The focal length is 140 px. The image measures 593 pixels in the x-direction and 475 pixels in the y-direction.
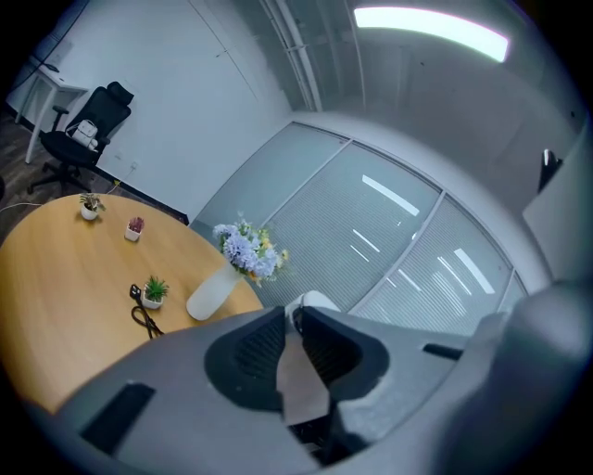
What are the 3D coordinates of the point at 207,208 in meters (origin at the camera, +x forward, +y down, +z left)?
(1.811, -0.416, 1.283)

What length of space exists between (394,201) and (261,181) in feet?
4.661

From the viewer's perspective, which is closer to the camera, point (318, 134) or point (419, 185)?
point (419, 185)

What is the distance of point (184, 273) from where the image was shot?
17.88 inches

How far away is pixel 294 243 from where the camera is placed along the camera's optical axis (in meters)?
1.213

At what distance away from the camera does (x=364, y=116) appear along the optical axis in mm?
1417

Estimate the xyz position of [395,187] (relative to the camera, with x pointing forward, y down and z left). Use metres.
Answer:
(1.067, -0.442, -0.895)

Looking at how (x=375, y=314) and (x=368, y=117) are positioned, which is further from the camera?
(x=368, y=117)

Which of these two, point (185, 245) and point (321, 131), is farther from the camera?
point (321, 131)

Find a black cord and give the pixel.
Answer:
(140,314)

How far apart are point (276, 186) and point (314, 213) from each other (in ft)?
1.908

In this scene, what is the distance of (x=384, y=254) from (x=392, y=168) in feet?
2.834

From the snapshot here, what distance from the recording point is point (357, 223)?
1.093 meters

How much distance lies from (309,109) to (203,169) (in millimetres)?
1871

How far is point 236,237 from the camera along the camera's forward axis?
0.300 metres

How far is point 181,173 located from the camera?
1433 mm

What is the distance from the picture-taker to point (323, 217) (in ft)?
3.938

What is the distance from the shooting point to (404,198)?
3.331ft
